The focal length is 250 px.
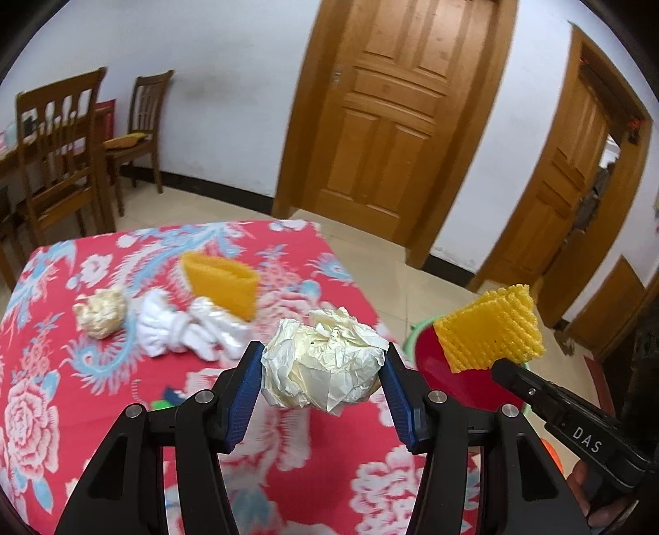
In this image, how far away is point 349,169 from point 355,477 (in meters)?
1.569

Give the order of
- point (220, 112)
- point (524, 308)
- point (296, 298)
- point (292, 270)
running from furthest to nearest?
point (220, 112), point (292, 270), point (296, 298), point (524, 308)

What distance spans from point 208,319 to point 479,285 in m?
1.652

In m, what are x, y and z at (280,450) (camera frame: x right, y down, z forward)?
(-0.037, 0.144, 0.181)

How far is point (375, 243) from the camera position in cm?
161.1

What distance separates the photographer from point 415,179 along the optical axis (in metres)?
1.393

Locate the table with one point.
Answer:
(50, 412)

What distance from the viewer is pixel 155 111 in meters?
1.116

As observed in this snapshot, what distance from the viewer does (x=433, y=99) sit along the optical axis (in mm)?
1064

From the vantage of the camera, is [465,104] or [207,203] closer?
[465,104]

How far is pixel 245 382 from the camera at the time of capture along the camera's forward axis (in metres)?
0.088

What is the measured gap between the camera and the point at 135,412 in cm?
5.8

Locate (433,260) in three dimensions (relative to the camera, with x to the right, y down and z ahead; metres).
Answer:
(0.665, -0.127, 1.442)

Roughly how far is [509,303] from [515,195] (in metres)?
1.400

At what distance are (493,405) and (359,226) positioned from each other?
4.736ft

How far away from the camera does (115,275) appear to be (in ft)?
0.866

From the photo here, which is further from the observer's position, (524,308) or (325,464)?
(325,464)

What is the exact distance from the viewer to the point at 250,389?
9.3cm

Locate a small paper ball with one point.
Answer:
[101,313]

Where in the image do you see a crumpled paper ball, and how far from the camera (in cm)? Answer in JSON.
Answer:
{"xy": [321, 362], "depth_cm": 10.3}
